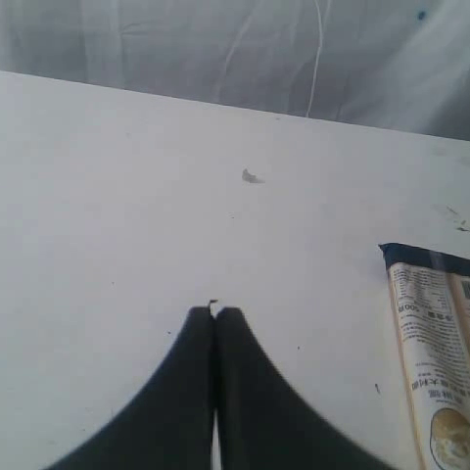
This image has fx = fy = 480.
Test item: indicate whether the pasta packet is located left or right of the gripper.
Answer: Right
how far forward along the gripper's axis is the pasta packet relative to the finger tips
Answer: ~156 millimeters
